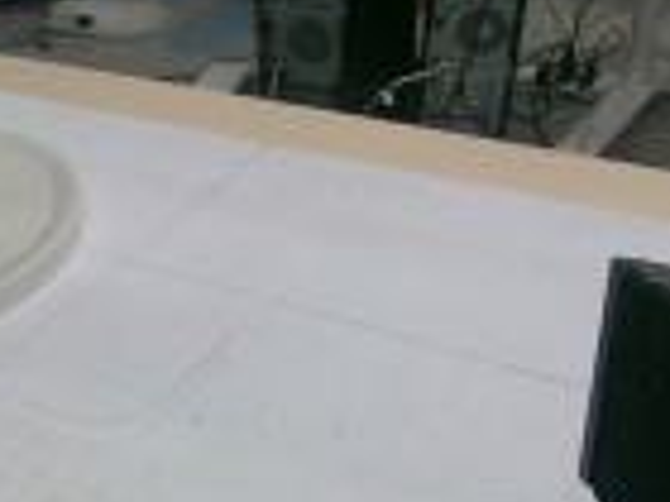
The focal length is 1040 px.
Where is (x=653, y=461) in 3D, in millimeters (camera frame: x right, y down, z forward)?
(27, 19, 99)

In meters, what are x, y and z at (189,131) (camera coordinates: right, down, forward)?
(-0.080, -0.065, 0.560)

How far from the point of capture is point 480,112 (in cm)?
192.4

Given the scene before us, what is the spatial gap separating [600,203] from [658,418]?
1.339ft

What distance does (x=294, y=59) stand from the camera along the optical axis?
1.86 m

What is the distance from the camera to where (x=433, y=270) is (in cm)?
44.0

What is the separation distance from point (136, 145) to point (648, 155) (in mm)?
1645

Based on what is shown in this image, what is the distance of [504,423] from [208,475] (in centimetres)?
9.9

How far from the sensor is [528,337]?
0.40 meters

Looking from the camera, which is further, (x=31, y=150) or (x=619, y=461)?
(x=31, y=150)

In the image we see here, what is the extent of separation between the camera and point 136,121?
569mm

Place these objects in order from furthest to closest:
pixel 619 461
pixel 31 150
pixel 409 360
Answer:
pixel 31 150, pixel 409 360, pixel 619 461

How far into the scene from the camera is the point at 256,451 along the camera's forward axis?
33.9 cm

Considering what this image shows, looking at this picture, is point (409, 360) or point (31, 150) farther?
point (31, 150)

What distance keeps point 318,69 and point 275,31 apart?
0.338 ft

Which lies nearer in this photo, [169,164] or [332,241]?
[332,241]

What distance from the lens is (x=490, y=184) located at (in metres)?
0.52

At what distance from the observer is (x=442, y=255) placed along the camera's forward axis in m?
0.45

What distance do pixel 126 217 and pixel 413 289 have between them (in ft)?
0.45

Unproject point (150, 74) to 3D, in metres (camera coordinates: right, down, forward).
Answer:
(-0.450, -0.430, 2.506)

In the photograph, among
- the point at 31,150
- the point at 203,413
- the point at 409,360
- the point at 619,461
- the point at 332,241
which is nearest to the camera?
the point at 619,461

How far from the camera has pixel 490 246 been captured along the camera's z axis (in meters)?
0.46

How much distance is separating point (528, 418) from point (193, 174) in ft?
0.73
